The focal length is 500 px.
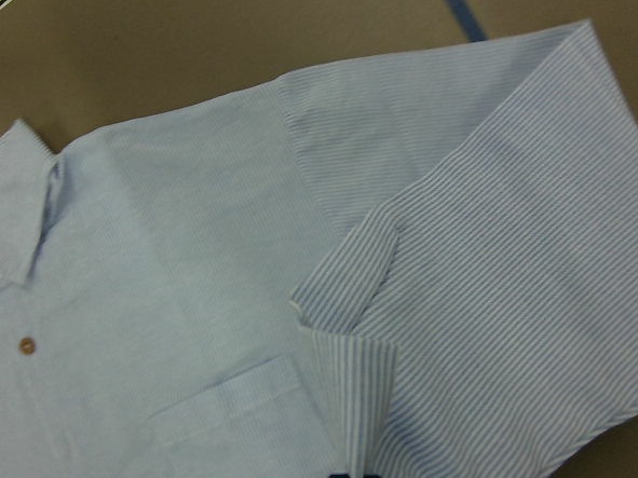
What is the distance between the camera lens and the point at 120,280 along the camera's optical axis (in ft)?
1.17

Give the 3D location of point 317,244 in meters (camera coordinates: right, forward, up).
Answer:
(-0.001, 0.307, -0.003)

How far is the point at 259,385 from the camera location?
0.32 m

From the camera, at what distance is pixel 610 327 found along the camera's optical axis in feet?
0.83

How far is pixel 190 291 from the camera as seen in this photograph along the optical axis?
341 millimetres

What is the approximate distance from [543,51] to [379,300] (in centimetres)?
17.6

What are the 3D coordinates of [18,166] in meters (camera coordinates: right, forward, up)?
(-0.223, 0.368, 0.054)

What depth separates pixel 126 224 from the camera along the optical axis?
1.166ft

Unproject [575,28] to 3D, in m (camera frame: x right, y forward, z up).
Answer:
(0.148, 0.288, 0.122)

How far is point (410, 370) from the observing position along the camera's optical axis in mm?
253

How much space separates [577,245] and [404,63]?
148 mm

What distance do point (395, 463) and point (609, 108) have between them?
0.728 ft

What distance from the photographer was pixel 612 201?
264mm

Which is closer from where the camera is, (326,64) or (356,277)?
(356,277)

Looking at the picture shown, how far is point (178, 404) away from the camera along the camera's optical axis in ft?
1.12

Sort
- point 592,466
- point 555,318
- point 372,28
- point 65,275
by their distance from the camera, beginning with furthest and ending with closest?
point 65,275
point 372,28
point 592,466
point 555,318

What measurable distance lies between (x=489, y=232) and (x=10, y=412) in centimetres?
37.0

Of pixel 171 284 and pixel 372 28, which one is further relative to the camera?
pixel 171 284

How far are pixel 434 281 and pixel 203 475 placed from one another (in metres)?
0.20

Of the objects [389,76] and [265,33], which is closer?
[389,76]

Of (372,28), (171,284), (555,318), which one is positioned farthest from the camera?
(171,284)

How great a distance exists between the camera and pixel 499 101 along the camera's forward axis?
29.9 cm

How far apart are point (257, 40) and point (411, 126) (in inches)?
4.80
